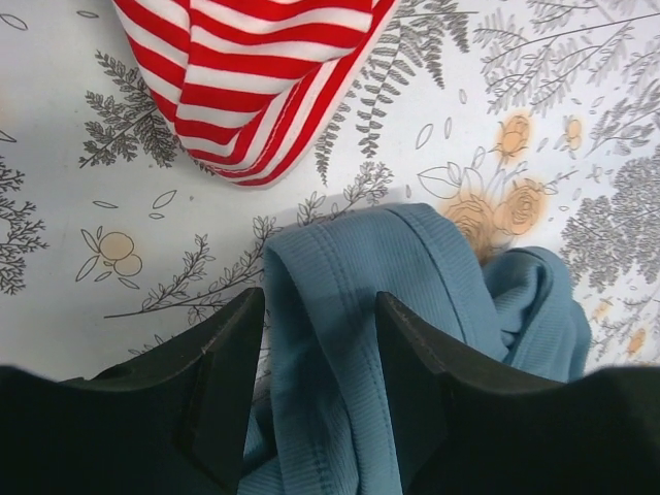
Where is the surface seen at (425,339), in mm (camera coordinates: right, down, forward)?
(25, 21, 96)

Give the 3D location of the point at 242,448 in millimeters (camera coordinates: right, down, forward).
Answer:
(-23, 56, 115)

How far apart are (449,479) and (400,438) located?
1.38 inches

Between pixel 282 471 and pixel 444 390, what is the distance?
0.337ft

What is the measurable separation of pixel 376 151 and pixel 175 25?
3.61 inches

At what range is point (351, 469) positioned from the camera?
143 millimetres

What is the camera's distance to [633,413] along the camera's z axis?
0.03 meters

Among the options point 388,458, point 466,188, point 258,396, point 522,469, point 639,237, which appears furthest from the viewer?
point 639,237

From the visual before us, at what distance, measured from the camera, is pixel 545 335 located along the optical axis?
173mm

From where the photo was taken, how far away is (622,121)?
9.05 inches

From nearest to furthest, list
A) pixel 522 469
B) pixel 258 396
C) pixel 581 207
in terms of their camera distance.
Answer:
pixel 522 469 → pixel 258 396 → pixel 581 207

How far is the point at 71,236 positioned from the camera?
0.416 feet

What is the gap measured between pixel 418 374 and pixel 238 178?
8.0 centimetres

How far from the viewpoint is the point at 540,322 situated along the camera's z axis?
16.9 centimetres

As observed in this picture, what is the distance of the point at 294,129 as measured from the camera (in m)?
0.13

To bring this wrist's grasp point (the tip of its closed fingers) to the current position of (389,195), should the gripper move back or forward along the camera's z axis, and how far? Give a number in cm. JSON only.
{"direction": "forward", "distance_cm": 2.5}

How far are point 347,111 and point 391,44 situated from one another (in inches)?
1.26

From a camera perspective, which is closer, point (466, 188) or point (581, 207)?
point (466, 188)

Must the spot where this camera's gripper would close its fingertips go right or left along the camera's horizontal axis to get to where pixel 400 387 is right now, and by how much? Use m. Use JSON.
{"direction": "right", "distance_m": 0.021}

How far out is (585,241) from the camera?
9.59 inches

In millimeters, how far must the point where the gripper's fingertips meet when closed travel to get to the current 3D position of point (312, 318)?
11

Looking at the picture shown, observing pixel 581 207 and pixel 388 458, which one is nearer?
pixel 388 458

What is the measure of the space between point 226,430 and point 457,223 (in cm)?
14.4

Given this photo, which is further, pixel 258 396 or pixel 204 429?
pixel 258 396

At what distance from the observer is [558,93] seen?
0.20m

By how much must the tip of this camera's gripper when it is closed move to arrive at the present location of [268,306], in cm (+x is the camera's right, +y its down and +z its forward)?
(-1.9, 0.3, 0.7)

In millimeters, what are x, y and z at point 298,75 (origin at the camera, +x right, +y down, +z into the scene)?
(-6, -46, 105)
